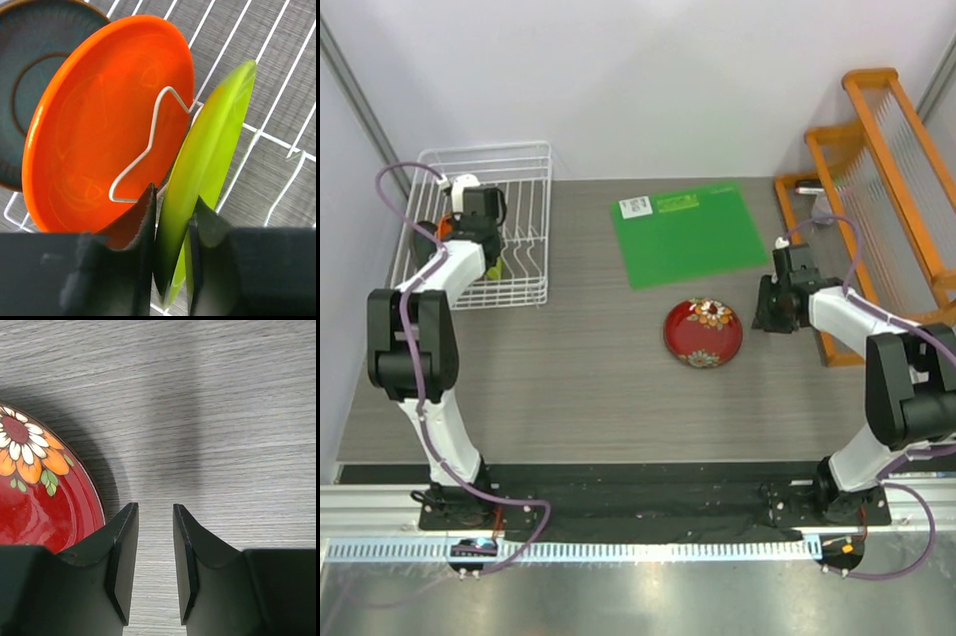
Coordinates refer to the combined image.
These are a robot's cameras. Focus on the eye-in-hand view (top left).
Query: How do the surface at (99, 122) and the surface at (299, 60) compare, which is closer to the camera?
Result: The surface at (99, 122)
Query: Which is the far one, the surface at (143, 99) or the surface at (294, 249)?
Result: The surface at (143, 99)
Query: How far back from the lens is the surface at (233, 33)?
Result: 9.4 in
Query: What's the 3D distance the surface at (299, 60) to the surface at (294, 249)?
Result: 9.6 in
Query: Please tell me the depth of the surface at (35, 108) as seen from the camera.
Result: 6.4 in
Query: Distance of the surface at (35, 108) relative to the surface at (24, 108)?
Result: 0.2 in
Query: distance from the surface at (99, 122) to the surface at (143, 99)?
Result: 1.4 in
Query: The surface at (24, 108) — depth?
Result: 6.3 in
